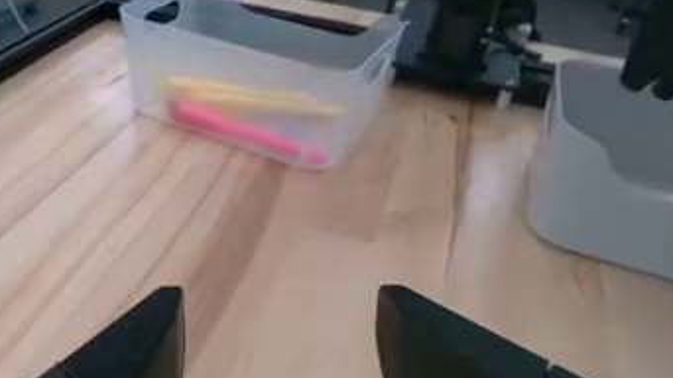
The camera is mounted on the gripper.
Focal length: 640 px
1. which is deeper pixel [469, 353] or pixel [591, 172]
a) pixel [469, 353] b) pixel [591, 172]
b
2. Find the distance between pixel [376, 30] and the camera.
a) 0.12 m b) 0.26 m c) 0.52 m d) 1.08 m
c
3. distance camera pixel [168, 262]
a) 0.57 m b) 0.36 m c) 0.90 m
b
